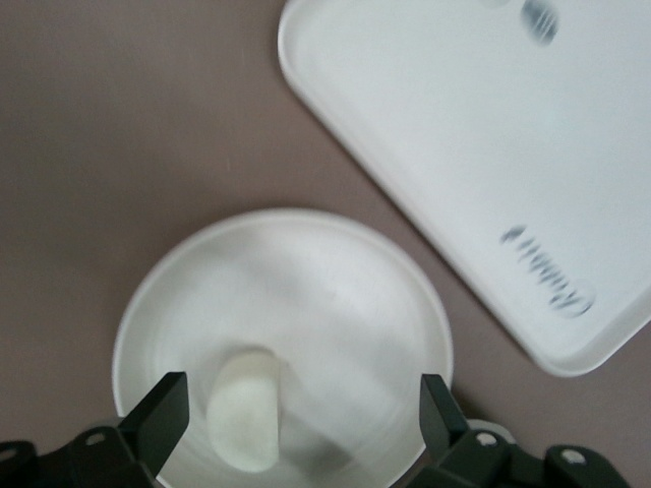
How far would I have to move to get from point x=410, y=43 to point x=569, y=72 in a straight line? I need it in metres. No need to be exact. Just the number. 0.10
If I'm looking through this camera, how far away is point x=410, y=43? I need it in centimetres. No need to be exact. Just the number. 22
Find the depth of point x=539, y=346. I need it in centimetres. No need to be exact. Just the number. 27
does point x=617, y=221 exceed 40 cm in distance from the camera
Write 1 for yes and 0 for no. 0
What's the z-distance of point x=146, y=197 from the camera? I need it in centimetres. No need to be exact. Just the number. 22
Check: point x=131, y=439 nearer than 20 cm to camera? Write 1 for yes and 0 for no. 1
